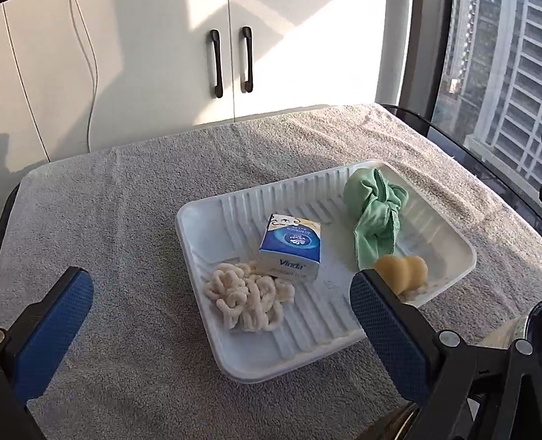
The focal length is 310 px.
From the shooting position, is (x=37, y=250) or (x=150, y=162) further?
(x=150, y=162)

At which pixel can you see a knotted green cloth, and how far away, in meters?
[372, 216], 0.305 meters

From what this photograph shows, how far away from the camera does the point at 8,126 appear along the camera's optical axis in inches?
15.43

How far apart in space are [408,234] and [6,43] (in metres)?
0.65

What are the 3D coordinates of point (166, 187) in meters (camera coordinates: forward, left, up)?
(0.382, 0.133, 0.041)

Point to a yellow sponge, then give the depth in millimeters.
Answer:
[405,271], 258 millimeters

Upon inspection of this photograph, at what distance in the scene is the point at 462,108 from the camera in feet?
2.50

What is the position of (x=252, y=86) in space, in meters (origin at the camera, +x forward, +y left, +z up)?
(0.556, 0.031, 0.253)

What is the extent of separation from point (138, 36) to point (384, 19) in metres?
0.54

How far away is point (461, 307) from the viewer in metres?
0.27

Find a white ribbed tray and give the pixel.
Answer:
(329,347)

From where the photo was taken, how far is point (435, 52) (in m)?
0.62

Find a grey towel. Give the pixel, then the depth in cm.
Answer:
[131,365], 21.9 cm

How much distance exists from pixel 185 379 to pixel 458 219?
1.192 feet

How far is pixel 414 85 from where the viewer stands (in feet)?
2.21

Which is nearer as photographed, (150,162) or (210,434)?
(210,434)

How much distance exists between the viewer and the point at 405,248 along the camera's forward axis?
32.4 cm

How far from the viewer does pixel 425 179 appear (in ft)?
1.34

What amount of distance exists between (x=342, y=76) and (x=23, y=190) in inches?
26.37

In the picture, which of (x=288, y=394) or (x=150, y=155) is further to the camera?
(x=150, y=155)

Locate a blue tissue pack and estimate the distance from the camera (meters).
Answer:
(291, 246), 0.266 meters

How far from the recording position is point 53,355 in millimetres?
68
